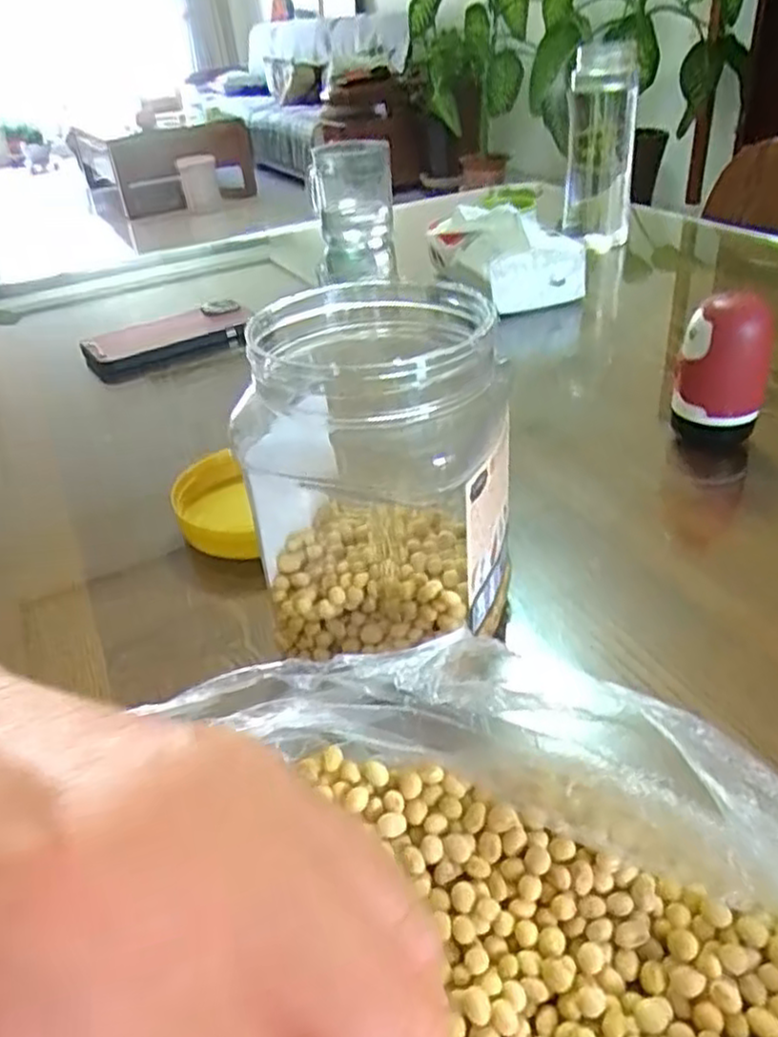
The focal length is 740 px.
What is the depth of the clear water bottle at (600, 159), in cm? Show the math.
Endpoints: (608, 42), (595, 251)
Actual size ≈ 20.6 cm
Apparent size = √((608 - 595)² + (251 - 42)²) = 209 px
Distance = focal length · actual size / apparent size = 740 · 20.6 / 209 = 72.9 cm
